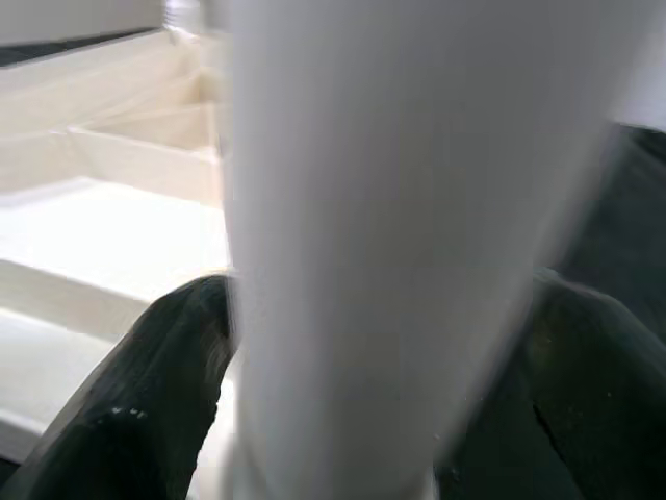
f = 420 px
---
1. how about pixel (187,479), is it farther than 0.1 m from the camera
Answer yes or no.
No.
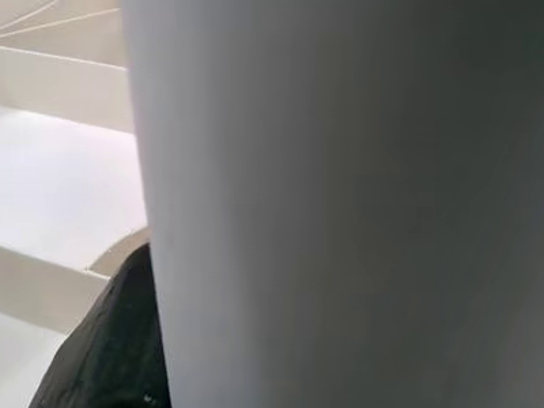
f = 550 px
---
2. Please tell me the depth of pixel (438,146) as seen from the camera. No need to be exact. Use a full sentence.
Pixel (438,146) has a depth from the camera of 0.05 m.
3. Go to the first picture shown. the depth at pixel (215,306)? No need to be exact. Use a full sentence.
Pixel (215,306) has a depth from the camera of 0.08 m.
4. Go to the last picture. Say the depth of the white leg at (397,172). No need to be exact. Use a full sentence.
Relative to the camera, the white leg at (397,172) sits at a depth of 0.05 m.
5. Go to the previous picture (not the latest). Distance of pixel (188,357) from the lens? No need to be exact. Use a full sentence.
Pixel (188,357) appears at a camera distance of 0.07 m.
